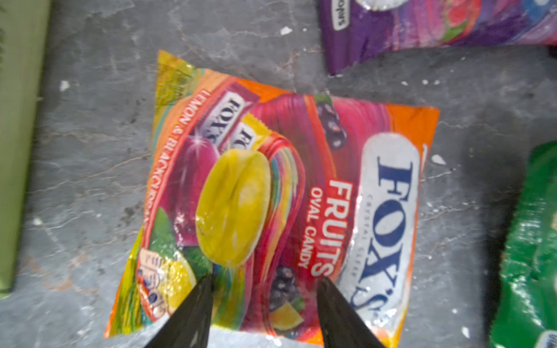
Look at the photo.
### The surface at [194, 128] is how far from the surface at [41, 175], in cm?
10.9 cm

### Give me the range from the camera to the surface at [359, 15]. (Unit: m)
0.103 m

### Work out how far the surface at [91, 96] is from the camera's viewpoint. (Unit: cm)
11.8 cm

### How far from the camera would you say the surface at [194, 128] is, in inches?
3.5 in

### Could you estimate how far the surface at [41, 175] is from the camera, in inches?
4.6 in

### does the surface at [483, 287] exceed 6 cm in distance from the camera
yes

